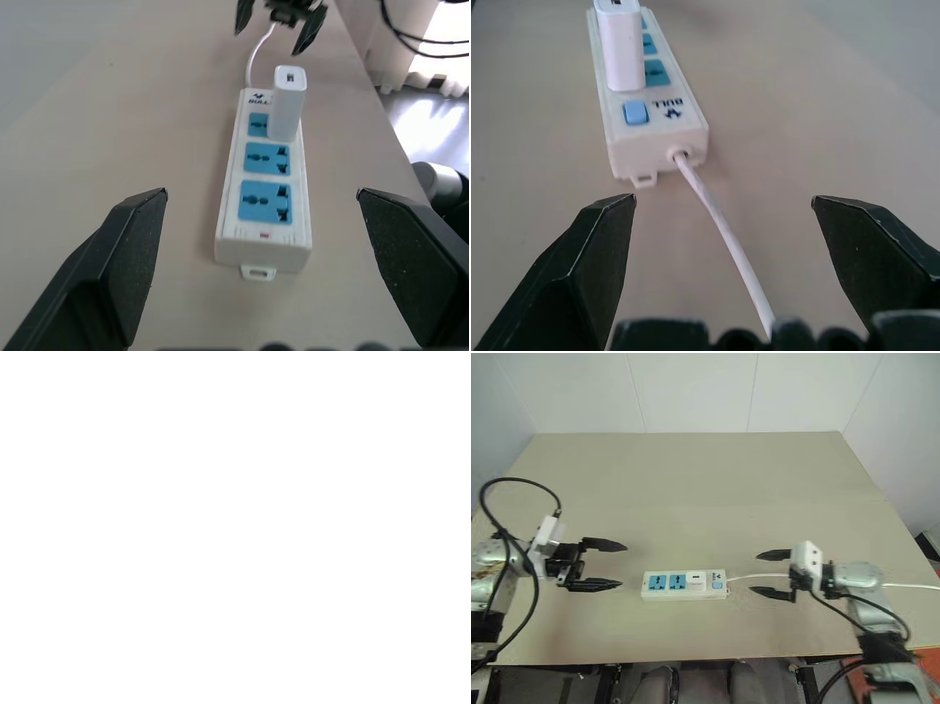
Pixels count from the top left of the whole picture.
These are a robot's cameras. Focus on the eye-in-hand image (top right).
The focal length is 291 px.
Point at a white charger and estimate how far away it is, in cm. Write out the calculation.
Pixel: (620, 46)
Edge pixels: (602, 47), (642, 41)
Size in pixels = √((642 - 602)² + (47 - 41)²) = 40 px
True size ≈ 2.2 cm
Distance from the camera = focal length · true size / size in pixels = 291 · 2.2 / 40 = 16.0 cm
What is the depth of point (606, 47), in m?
0.16
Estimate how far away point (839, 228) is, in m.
0.09
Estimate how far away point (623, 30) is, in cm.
15.1
